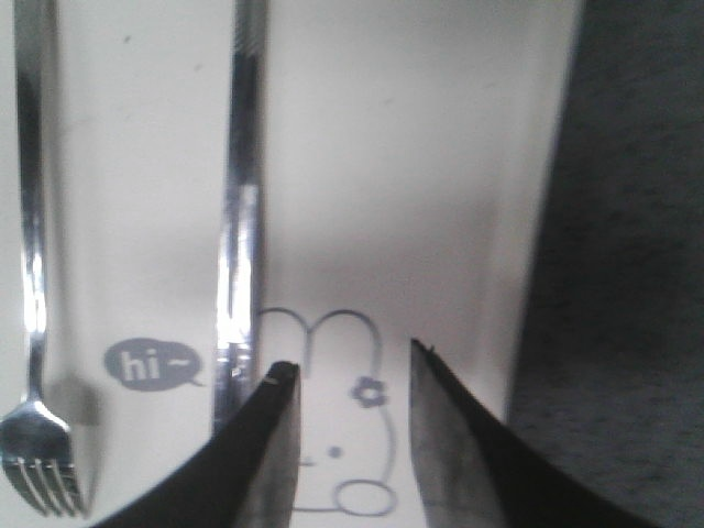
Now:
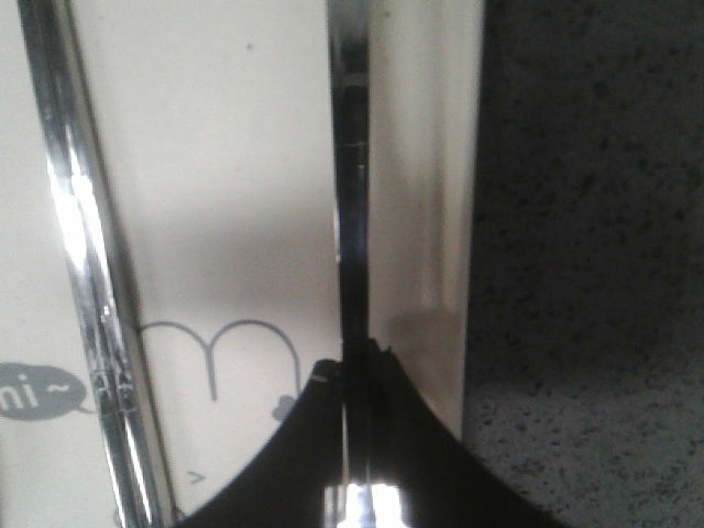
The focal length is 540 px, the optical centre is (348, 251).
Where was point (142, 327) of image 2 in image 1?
[262, 311]
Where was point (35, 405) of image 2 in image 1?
[156, 377]
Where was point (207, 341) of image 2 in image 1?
[310, 326]
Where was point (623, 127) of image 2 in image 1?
[643, 176]
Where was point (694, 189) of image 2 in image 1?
[694, 225]
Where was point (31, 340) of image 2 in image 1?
[169, 319]
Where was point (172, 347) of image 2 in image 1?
[281, 329]
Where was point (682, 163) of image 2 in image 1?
[685, 205]
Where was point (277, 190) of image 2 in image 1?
[385, 208]
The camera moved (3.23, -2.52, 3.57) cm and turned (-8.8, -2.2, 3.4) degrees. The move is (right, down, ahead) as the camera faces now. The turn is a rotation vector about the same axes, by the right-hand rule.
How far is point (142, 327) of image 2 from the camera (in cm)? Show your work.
Match in image 1: (262, 311)
Lens distortion: small
With the camera's turn undone = (262, 311) rotated by (8.8, 2.2, -3.4) degrees = (285, 232)
Disparity in x = 285 - 142 = 143 px
Pixels from centre = 285 - 348 = -63 px
Depth = (focal length · move right - pixels from centre · move ahead) / disparity = (540 · 3.23 - (-63) · 3.57) / 143 = (1744.2 - (-224.91)) / 143 = 1969.11 / 143 = 13.8 cm
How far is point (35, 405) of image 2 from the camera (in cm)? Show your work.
Match in image 1: (156, 377)
Lens distortion: small
With the camera's turn undone = (156, 377) rotated by (8.8, 2.2, -3.4) degrees = (189, 301)
Disparity in x = 189 - 35 = 154 px
Pixels from centre = 189 - 348 = -159 px
Depth = (focal length · move right - pixels from centre · move ahead) / disparity = (540 · 3.23 - (-159) · 3.57) / 154 = (1744.2 - (-567.63)) / 154 = 2311.83 / 154 = 15.0 cm
